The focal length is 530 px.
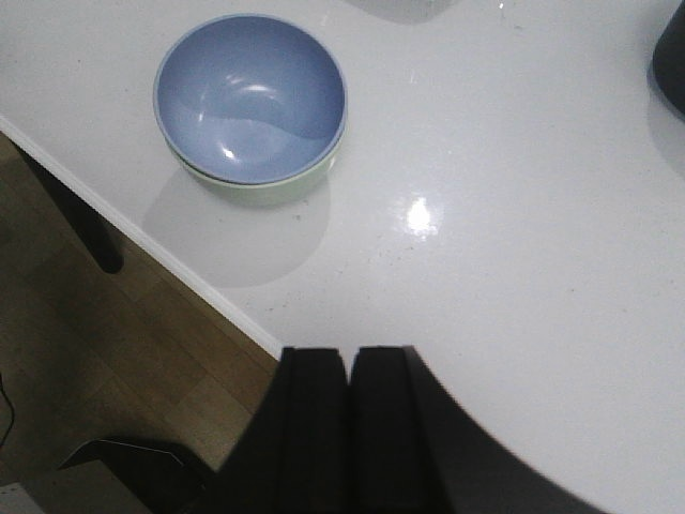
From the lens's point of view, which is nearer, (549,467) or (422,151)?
(549,467)

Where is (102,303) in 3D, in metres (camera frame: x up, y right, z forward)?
(-0.133, -0.535, 1.198)

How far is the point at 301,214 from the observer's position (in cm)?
41.1

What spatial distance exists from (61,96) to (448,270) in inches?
14.39

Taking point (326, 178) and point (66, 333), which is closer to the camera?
point (326, 178)

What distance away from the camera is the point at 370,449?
0.084 m

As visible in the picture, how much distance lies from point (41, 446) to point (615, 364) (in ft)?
3.546

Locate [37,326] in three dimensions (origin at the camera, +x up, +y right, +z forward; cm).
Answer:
(-17.9, -66.3, 117.1)

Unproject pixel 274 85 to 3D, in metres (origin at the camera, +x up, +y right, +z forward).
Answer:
(0.128, -0.052, 0.426)

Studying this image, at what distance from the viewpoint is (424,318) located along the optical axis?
0.371 metres

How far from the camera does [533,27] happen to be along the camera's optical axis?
526mm

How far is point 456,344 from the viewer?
0.362 metres

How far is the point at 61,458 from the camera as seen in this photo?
1035 millimetres

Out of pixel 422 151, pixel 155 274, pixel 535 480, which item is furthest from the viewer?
pixel 155 274

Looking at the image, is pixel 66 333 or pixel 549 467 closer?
pixel 549 467

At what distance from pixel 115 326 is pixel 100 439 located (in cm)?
25.0

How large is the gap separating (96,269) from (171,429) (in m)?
0.426

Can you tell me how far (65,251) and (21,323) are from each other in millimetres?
189

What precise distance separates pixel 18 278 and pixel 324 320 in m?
1.124

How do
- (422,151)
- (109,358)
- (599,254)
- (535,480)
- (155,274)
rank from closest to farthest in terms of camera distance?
(535,480) → (599,254) → (422,151) → (109,358) → (155,274)

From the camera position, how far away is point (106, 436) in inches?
41.54

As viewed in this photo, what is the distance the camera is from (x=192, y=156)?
0.389 metres

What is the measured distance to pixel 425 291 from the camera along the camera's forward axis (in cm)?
38.1
